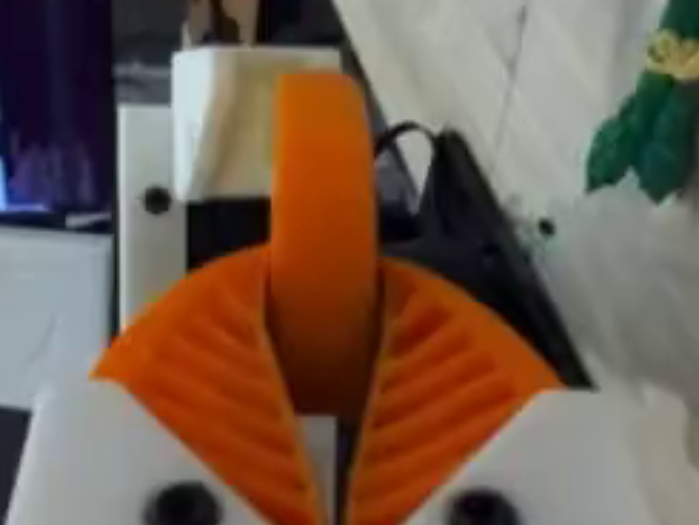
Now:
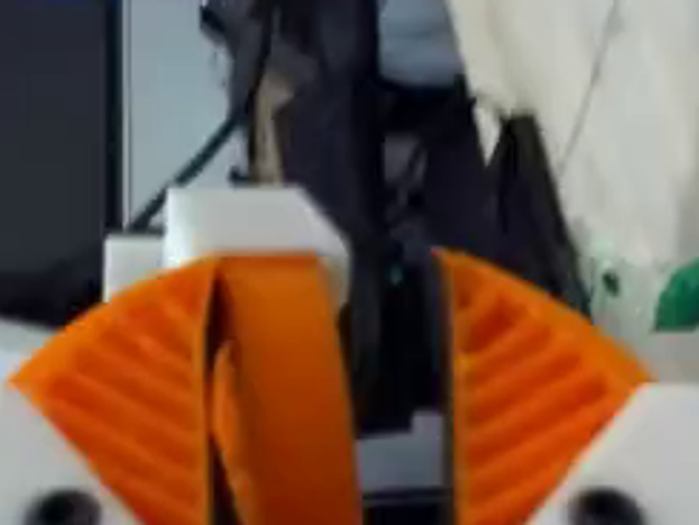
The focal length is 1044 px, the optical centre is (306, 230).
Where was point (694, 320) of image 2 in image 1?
[617, 174]
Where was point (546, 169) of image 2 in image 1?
[478, 171]
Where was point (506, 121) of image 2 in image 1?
[436, 140]
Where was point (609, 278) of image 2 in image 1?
[544, 224]
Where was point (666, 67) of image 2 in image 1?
[566, 25]
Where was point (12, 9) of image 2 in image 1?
out of view
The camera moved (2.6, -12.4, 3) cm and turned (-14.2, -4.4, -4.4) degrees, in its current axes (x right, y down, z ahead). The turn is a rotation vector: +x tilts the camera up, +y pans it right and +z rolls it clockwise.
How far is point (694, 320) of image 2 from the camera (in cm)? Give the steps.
In image 1: (617, 174)
Lens distortion: small
Corrected for the turn = (617, 174) rotated by (14.2, 4.4, 4.4) degrees = (737, -70)
Shift in y = -70 − 320 = -390 px
Pixels from centre = -70 − 230 = -300 px
Depth = (focal length × move down − pixels from centre × move ahead) / shift = (1044 × (-12.4) − (-300) × 3) / (-390) = (-12945.6 − (-900)) / (-390) = -12045.6 / (-390) = 30.9 cm
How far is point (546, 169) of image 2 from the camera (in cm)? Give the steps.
In image 1: (478, 171)
Lens distortion: small
Corrected for the turn = (478, 171) rotated by (14.2, 4.4, 4.4) degrees = (586, -83)
Shift in y = -83 − 169 = -252 px
Pixels from centre = -83 − 230 = -313 px
Depth = (focal length × move down − pixels from centre × move ahead) / shift = (1044 × (-12.4) − (-313) × 3) / (-252) = (-12945.6 − (-939)) / (-252) = -12006.6 / (-252) = 47.6 cm
